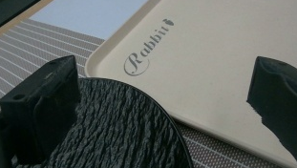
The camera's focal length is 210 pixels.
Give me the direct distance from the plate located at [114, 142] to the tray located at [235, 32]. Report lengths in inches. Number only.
6.7
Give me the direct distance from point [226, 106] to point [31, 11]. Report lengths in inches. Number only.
17.5
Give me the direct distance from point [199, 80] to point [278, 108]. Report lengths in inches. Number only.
4.5
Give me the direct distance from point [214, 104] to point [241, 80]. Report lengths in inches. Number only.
1.4
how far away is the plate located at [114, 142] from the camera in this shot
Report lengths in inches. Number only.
6.4
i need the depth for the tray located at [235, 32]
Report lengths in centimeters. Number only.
22.6
